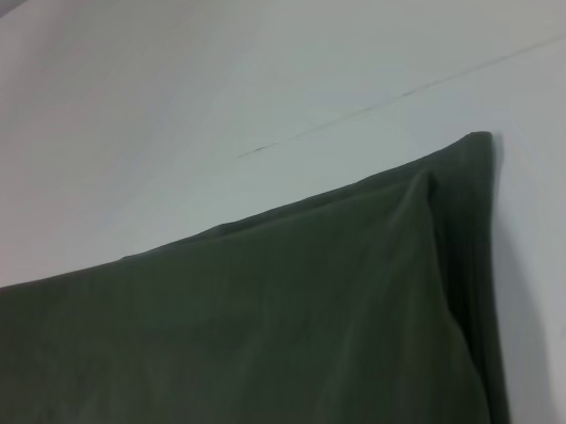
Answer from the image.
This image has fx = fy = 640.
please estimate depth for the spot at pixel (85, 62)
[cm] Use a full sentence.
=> Looking through the camera, the spot at pixel (85, 62) is about 76 cm away.
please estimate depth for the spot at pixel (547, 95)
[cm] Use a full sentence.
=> Looking through the camera, the spot at pixel (547, 95) is about 32 cm away.
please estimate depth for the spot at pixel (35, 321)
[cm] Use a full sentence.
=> Looking through the camera, the spot at pixel (35, 321) is about 46 cm away.
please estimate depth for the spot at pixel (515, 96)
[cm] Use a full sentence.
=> Looking through the camera, the spot at pixel (515, 96) is about 33 cm away.
